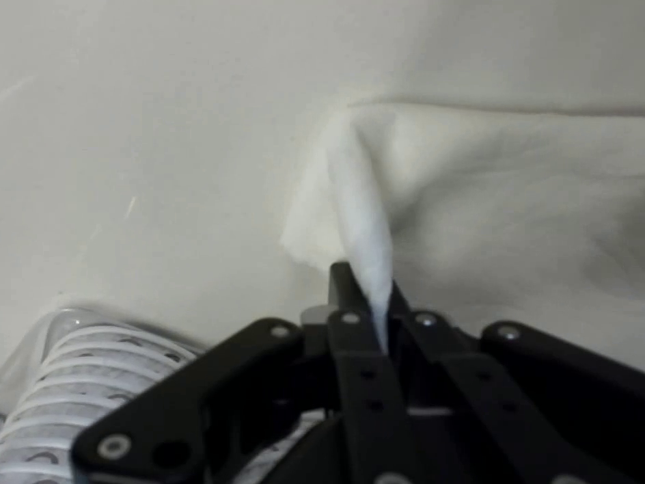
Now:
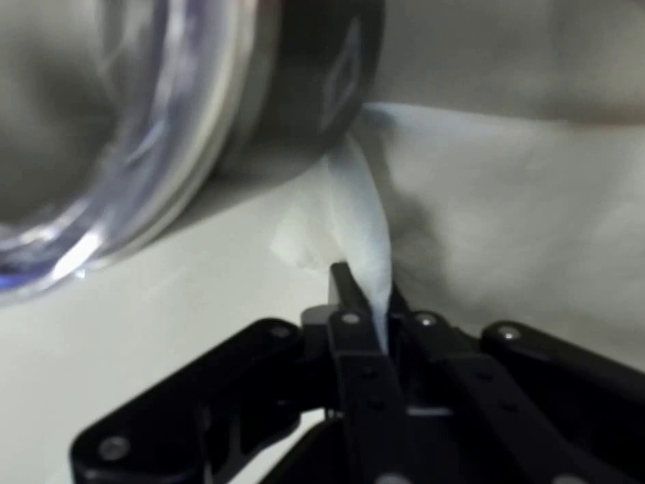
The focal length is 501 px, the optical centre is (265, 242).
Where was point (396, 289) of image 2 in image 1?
on the gripper
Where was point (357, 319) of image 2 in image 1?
on the gripper
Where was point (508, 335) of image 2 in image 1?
on the gripper
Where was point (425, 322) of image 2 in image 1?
on the gripper
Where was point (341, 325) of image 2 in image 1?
on the gripper
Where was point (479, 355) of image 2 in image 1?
on the gripper
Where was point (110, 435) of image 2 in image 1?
on the gripper
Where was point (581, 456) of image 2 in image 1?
on the gripper
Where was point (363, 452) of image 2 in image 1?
on the gripper
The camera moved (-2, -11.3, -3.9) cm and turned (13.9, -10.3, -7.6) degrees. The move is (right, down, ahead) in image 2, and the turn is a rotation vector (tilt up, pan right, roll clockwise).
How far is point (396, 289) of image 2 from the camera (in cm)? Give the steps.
In image 1: it moves with the camera, so can't triangulate
Depth ≈ 14.8 cm
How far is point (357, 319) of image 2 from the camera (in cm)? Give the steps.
In image 1: it moves with the camera, so can't triangulate
Depth ≈ 12.6 cm
